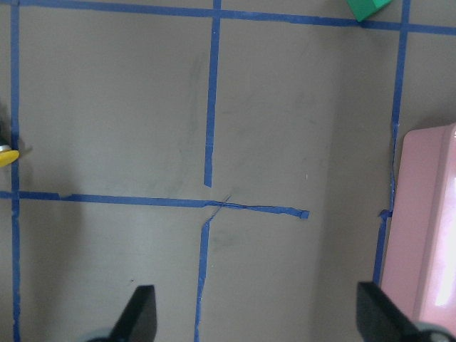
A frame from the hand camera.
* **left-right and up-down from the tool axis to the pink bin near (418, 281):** Right 19.7 centimeters, then down 8.5 centimeters.
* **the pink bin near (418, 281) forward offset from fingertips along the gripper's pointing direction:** 20.1 centimeters.
